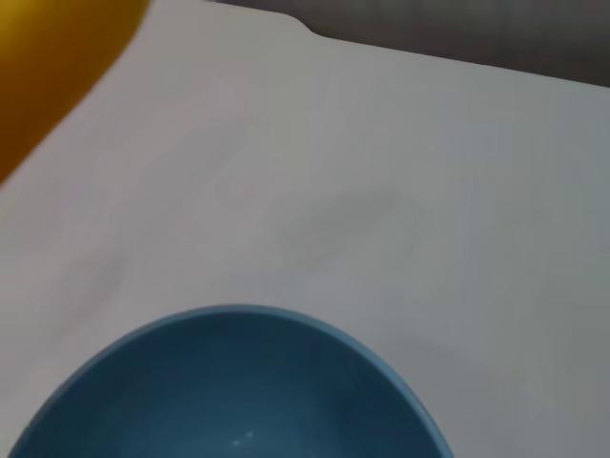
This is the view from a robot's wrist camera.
<question>Distance of the spot at (471, 223) from camera < 20 cm? Return a boolean.</question>
<answer>False</answer>
<question>Give the depth of the spot at (265, 171) relative to the camera. I need it in centimeters.</question>
<answer>From where the picture was taken, the spot at (265, 171) is about 40.4 cm away.</answer>
<question>Give me the range from the camera to the spot at (92, 156). I need it in centimeters.</question>
<answer>The distance from the camera to the spot at (92, 156) comes out to 44.2 cm.</answer>
<question>Depth to the spot at (131, 104), please. I need it in centimeters.</question>
<answer>The depth at the spot at (131, 104) is 48.2 cm.</answer>
